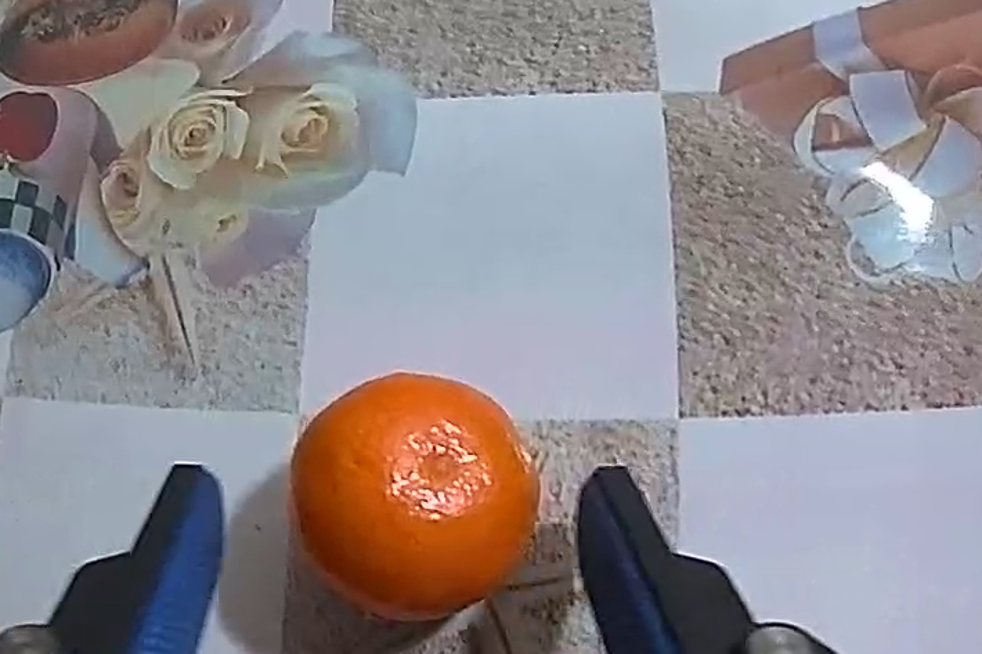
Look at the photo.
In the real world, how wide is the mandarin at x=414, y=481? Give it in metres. approximately 0.034 m
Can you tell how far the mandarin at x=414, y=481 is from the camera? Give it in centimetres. approximately 11.2 cm
